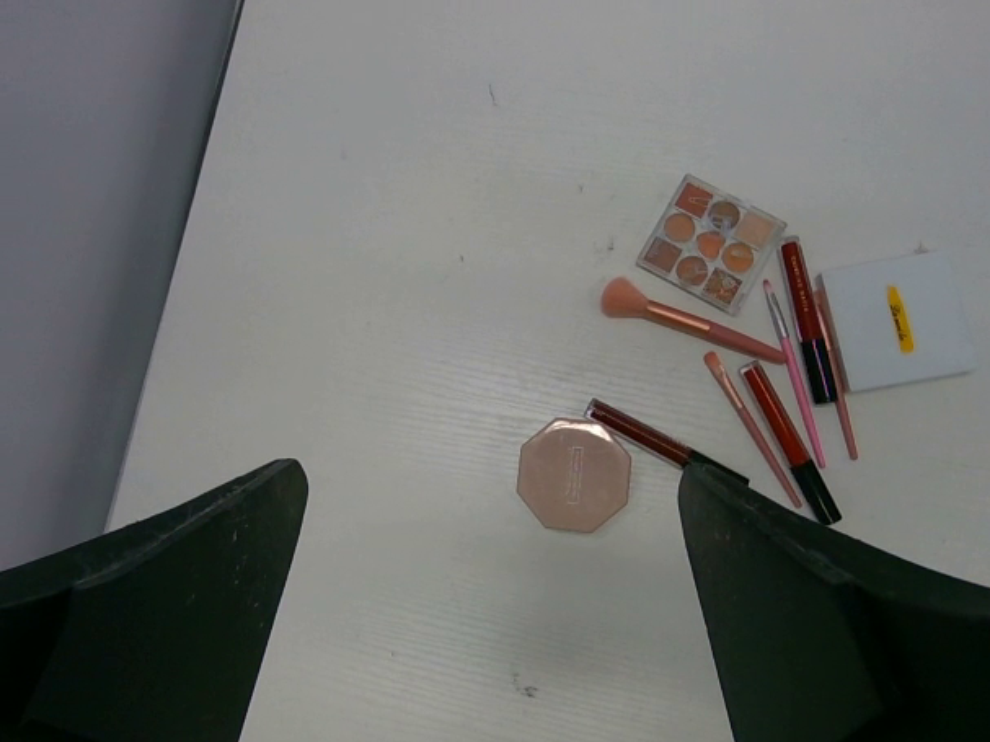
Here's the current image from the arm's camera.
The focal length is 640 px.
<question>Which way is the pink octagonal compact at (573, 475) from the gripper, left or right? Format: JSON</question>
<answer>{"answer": "right"}</answer>
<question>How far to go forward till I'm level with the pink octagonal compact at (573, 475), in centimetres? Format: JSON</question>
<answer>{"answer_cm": 11.4}</answer>
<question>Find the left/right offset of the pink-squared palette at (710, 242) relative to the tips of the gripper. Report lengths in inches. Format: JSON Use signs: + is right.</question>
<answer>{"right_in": 4.9}</answer>
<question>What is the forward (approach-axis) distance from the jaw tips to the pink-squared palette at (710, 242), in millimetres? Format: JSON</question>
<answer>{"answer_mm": 245}</answer>
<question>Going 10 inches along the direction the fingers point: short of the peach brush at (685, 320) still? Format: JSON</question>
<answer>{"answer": false}</answer>
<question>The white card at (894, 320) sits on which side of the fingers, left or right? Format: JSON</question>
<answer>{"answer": "right"}</answer>
